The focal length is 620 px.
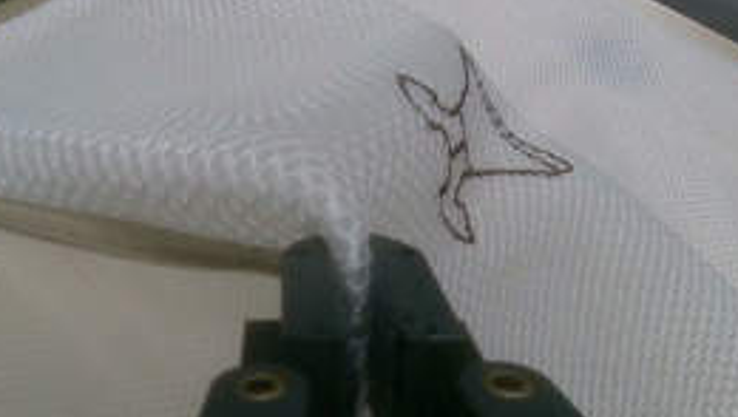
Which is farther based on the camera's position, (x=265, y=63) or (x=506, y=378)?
(x=265, y=63)

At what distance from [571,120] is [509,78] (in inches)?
1.48

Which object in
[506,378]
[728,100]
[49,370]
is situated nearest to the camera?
[506,378]

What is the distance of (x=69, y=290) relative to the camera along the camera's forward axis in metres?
0.20

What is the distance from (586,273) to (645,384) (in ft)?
0.12

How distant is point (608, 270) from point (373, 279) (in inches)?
5.48

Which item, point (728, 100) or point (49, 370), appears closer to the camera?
point (49, 370)

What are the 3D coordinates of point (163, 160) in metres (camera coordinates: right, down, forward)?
(-0.037, -0.009, 0.107)

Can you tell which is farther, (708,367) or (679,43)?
(679,43)

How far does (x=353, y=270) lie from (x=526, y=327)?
0.13 metres

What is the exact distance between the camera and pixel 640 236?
0.693ft

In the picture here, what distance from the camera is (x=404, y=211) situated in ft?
0.58

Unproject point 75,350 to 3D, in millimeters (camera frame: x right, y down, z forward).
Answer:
(-97, 47, 192)

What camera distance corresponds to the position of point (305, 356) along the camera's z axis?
2.94 inches

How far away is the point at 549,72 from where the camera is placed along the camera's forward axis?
342mm

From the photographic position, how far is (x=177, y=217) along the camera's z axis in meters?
0.11

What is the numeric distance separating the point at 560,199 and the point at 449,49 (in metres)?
0.06

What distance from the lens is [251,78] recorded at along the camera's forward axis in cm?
19.1

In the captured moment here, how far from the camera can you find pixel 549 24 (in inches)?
14.42

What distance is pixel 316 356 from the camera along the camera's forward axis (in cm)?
7.5

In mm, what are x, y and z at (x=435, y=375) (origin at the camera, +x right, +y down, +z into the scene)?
(8, 20, 76)

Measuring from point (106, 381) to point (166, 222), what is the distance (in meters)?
0.10

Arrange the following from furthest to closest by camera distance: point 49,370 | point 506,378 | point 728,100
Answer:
1. point 728,100
2. point 49,370
3. point 506,378
